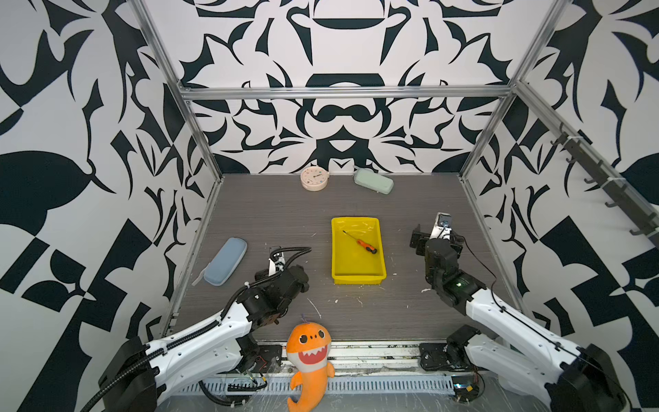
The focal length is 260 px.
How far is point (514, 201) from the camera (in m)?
0.95
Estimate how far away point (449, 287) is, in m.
0.59
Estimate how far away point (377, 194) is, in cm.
116.4
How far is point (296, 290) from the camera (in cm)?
63.2
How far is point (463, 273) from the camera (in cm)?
63.2
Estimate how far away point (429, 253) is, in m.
0.62
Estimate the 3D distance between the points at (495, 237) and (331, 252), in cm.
69.6
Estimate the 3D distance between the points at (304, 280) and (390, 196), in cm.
64.8
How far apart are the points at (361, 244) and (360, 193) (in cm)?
28.0
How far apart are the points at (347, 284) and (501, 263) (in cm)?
60.9
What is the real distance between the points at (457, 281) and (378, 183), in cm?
62.9
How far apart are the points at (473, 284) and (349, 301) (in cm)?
40.5
